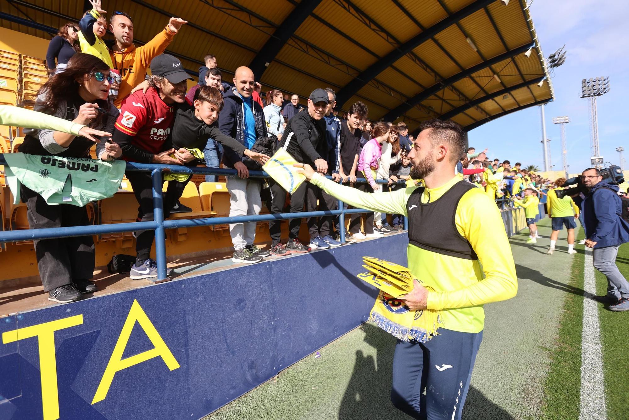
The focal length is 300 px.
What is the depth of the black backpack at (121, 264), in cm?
273.8
